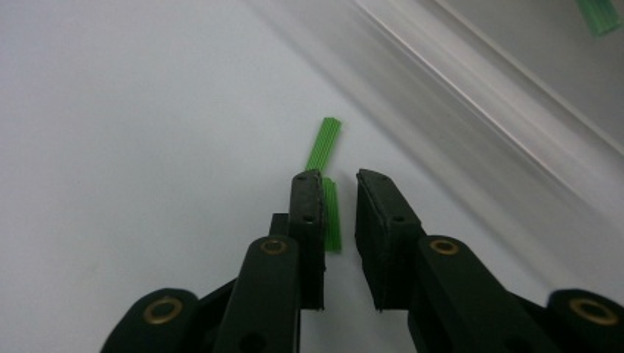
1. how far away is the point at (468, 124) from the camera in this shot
around 4.7 in
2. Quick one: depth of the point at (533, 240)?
around 4.4 in
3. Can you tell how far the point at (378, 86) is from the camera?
around 4.9 in
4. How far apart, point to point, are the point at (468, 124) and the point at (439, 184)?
around 1.0 in
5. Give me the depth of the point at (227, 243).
around 4.5 in
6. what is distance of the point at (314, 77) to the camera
around 5.0 in
